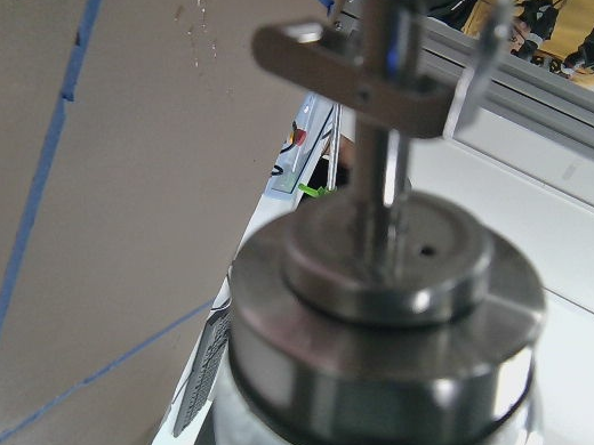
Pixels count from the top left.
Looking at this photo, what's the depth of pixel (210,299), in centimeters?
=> 72.1cm.
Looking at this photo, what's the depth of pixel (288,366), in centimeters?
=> 15.0cm.
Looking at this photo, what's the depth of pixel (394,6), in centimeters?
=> 13.3cm.
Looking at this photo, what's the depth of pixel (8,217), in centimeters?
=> 28.8cm.
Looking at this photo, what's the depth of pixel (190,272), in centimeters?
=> 59.0cm.
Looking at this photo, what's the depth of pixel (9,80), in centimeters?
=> 24.5cm.
